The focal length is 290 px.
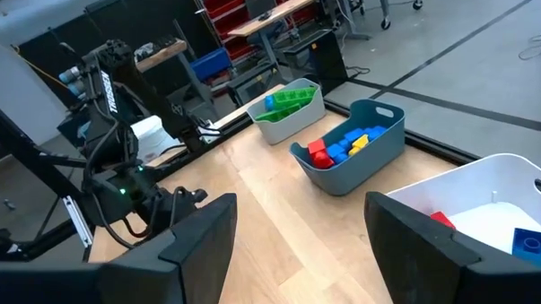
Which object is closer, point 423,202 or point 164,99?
point 423,202

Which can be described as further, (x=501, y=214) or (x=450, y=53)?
(x=450, y=53)

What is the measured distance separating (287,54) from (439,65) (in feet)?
4.495

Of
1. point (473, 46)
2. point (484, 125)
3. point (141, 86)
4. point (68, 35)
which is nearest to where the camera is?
point (141, 86)

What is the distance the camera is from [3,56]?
13.066 ft

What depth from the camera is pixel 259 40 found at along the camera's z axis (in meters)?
3.603

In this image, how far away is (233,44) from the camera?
4.491 meters

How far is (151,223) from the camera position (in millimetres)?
494

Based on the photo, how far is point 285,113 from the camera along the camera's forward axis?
2.524ft

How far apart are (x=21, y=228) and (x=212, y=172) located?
11.141 feet

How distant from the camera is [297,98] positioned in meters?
0.758

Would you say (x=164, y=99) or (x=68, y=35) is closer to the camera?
(x=164, y=99)

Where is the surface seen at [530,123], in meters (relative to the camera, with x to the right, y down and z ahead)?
(1.503, -0.166, 1.644)

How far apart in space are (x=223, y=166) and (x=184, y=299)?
0.729 meters

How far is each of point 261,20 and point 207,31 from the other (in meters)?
1.277

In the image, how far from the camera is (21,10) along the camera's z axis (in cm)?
382.1

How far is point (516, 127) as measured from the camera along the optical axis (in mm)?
1663

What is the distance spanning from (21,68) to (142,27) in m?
1.777

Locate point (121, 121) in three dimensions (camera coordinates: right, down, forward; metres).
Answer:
(-0.259, -0.053, 0.507)

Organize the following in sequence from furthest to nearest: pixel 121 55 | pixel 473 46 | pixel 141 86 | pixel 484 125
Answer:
pixel 473 46, pixel 484 125, pixel 141 86, pixel 121 55

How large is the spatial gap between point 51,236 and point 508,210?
105.0cm

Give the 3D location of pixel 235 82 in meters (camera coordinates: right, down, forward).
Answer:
(-0.320, -0.642, 2.676)

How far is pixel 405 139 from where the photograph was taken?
0.552 m
